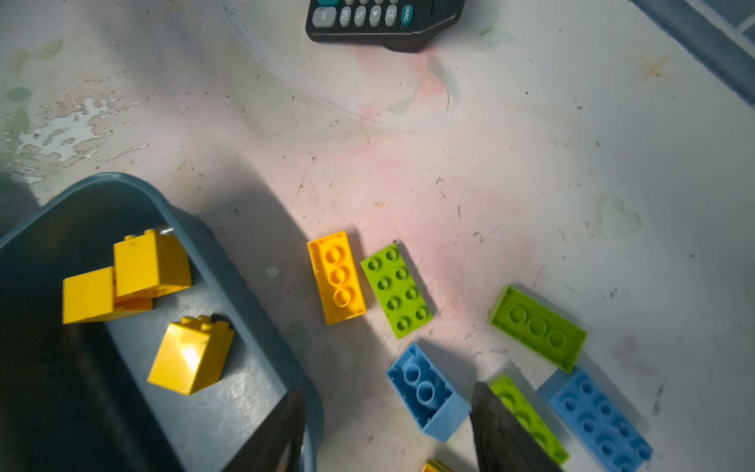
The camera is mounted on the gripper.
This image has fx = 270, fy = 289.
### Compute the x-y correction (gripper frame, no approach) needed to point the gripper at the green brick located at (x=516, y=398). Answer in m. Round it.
right by 0.10m, down by 0.09m

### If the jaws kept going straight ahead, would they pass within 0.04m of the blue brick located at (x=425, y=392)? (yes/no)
no

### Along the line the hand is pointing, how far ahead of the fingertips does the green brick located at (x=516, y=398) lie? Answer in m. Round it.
approximately 0.06m

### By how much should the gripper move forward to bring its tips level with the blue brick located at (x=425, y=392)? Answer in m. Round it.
approximately 0.06m

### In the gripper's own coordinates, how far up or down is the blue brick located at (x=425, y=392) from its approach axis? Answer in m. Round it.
down by 0.08m

